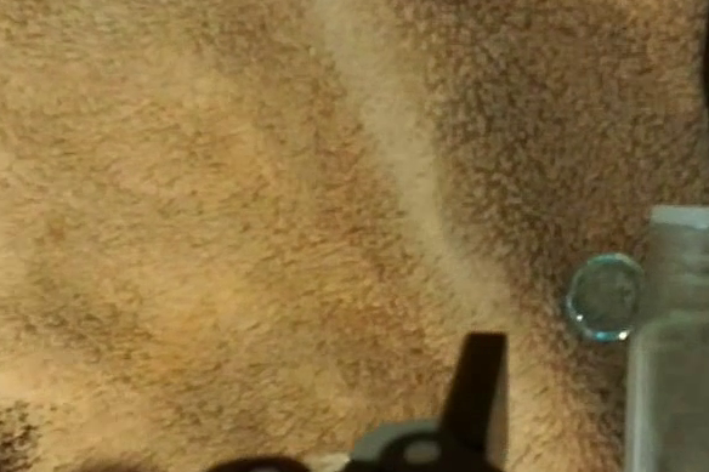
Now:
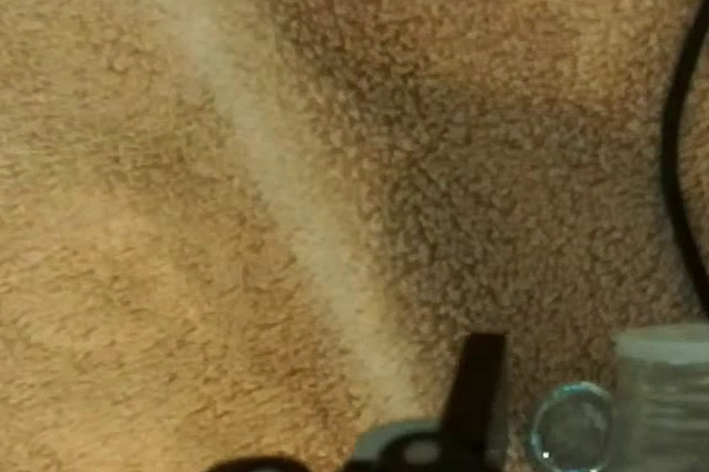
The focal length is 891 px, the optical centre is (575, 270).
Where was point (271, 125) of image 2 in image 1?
[347, 0]
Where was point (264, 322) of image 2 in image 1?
[330, 182]
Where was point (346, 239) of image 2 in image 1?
[412, 107]
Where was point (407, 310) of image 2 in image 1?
[463, 174]
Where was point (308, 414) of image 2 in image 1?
[367, 267]
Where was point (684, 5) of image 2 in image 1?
out of view
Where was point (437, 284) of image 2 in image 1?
[491, 153]
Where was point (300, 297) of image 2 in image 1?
[364, 162]
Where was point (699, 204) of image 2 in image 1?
out of view
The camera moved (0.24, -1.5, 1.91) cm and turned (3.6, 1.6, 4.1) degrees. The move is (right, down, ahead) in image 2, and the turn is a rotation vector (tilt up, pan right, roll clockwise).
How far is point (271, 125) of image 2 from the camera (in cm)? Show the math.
Same point in image 1: (347, 0)
Lens distortion: small
With the camera's turn undone = (347, 0) rotated by (-3.6, -1.6, -4.1) degrees = (308, 76)
Disparity in y = 76 - 125 = -49 px
Pixels from centre = 76 - 270 = -194 px
Depth = (focal length · move down - pixels from centre · move ahead) / disparity = (891 · (-1.5) - (-194) · 1.91) / (-49) = (-1336.5 - (-370.54)) / (-49) = -965.96 / (-49) = 19.7 cm
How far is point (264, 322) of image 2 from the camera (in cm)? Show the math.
Same point in image 1: (330, 182)
Lens distortion: small
With the camera's turn undone = (330, 182) rotated by (-3.6, -1.6, -4.1) degrees = (300, 256)
Disparity in y = 256 - 322 = -66 px
Pixels from centre = 256 - 270 = -14 px
Depth = (focal length · move down - pixels from centre · move ahead) / disparity = (891 · (-1.5) - (-14) · 1.91) / (-66) = (-1336.5 - (-26.74)) / (-66) = -1309.76 / (-66) = 19.8 cm
